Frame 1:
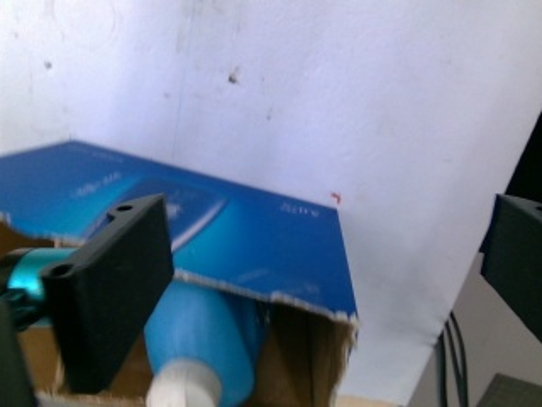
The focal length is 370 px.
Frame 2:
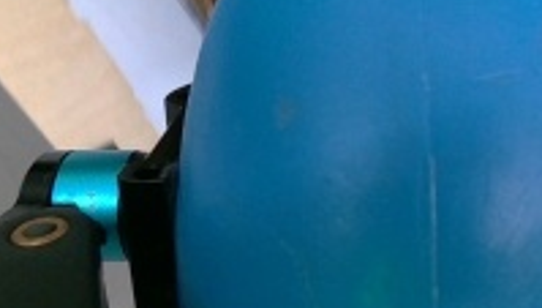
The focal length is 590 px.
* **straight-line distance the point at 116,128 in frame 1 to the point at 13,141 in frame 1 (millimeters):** 97
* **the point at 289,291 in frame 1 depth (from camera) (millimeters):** 189
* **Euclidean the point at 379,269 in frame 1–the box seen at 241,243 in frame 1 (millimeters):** 184
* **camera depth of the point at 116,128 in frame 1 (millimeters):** 330
